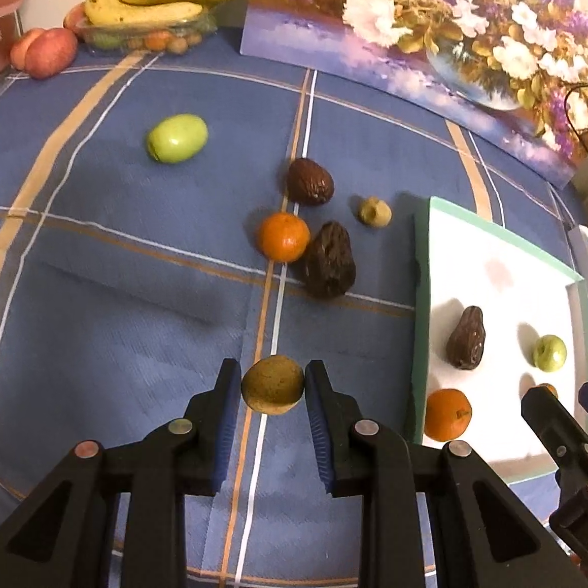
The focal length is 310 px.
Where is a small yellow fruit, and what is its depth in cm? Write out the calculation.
Location: (273, 383)
Edges: (250, 408), (296, 362)
Size in pixels = √((296 − 250)² + (408 − 362)²) = 65 px
True size ≈ 2.5 cm
Depth = focal length × true size / size in pixels = 310 × 2.5 / 65 = 11.9 cm
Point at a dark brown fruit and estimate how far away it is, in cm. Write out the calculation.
Location: (310, 185)
Edges: (286, 181), (333, 181)
Size in pixels = 333 − 286 = 47 px
True size ≈ 3.5 cm
Depth = focal length × true size / size in pixels = 310 × 3.5 / 47 = 23.1 cm
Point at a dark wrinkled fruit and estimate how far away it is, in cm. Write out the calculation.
Location: (330, 266)
Edges: (304, 261), (353, 258)
Size in pixels = √((353 − 304)² + (261 − 258)²) = 49 px
True size ≈ 3.2 cm
Depth = focal length × true size / size in pixels = 310 × 3.2 / 49 = 20.2 cm
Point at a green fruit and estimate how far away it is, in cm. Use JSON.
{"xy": [180, 135], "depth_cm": 21.4}
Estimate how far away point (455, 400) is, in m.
0.169
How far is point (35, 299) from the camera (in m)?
0.178
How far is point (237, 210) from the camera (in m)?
0.228
